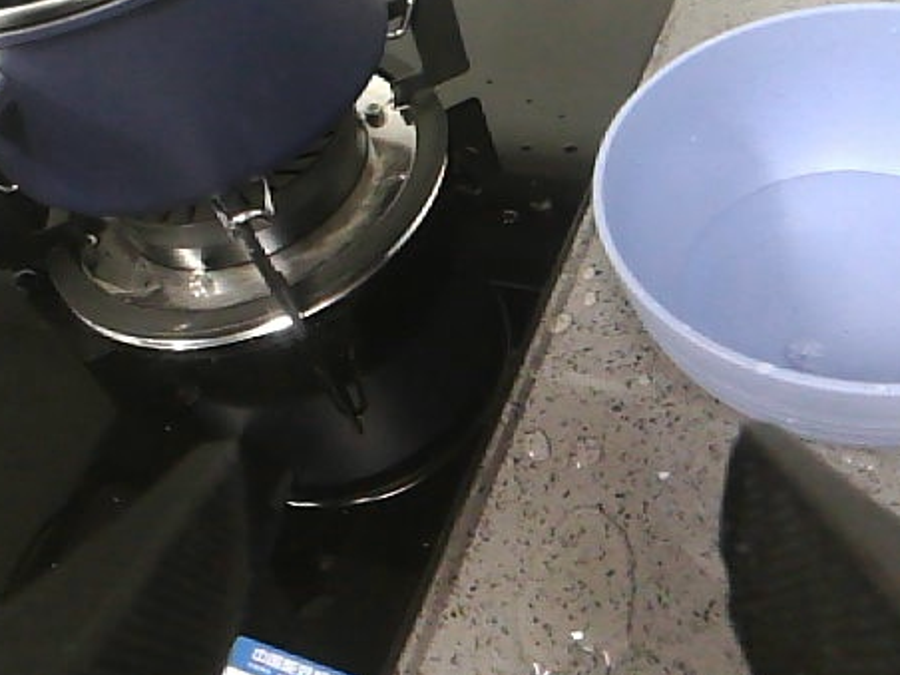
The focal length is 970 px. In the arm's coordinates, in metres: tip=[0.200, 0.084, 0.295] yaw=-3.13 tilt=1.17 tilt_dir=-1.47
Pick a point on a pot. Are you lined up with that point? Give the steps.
Pot: pixel (130, 0)
Spot straight below the gripper: below the image
Gap right in the image ≈ -0.102 m
Gap up in the image ≈ 0.181 m
Image right, in the arm's axes = (cos(yaw), sin(yaw)) = (cos(-3.13), sin(-3.13)) = (-1.000, -0.012)
Image up, in the arm's axes = (-sin(yaw), cos(yaw)) = (0.012, -1.000)
Move = gap right × image right + gap up × image up = -0.102 × (-1.000, -0.012) + 0.181 × (0.012, -1.000) = (0.104, -0.180) m
Goal = tip + move = (0.200, 0.084) + (0.104, -0.180) = (0.304, -0.096) m
Length of the move = √(0.104² + (-0.180)²) = 0.208 m
Lined up (within 0.02 m)? 0.208 ≥ 0.02, so no
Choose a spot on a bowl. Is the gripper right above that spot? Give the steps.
Bowl: pixel (855, 200)
Spot straight below the gripper: below the image
Gap right in the image ≈ 0.097 m
Gap up in the image ≈ 0.184 m
Image right, in the arm's axes = (cos(yaw), sin(yaw)) = (cos(-3.13), sin(-3.13)) = (-1.000, -0.012)
Image up, in the arm's axes = (-sin(yaw), cos(yaw)) = (0.012, -1.000)
Move = gap right × image right + gap up × image up = 0.097 × (-1.000, -0.012) + 0.184 × (0.012, -1.000) = (-0.095, -0.185) m
Goal = tip + move = (0.200, 0.084) + (-0.095, -0.185) = (0.105, -0.101) m
Length of the move = √((-0.095)² + (-0.185)²) = 0.208 m
Lined up (within 0.02 m)? 0.208 ≥ 0.02, so no
